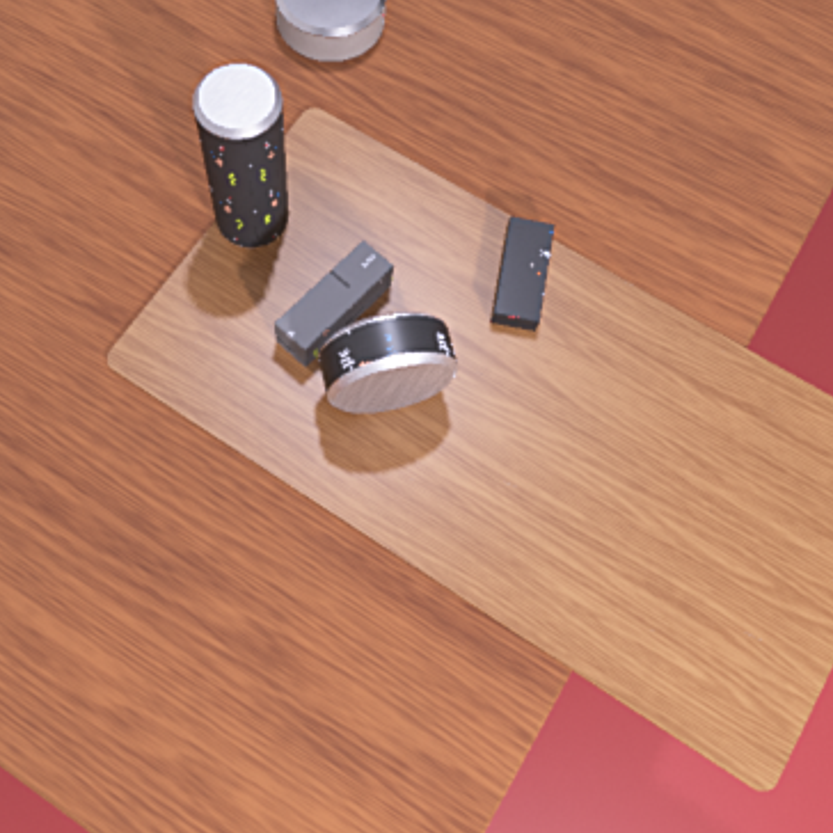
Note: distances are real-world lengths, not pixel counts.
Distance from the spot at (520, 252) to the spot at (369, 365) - 6.7 inches
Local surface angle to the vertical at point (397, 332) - 86°
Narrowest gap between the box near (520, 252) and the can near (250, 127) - 6.1 inches
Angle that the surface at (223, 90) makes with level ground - 0°
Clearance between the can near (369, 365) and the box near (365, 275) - 0.5 inches
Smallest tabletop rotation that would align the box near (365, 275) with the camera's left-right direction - 48°
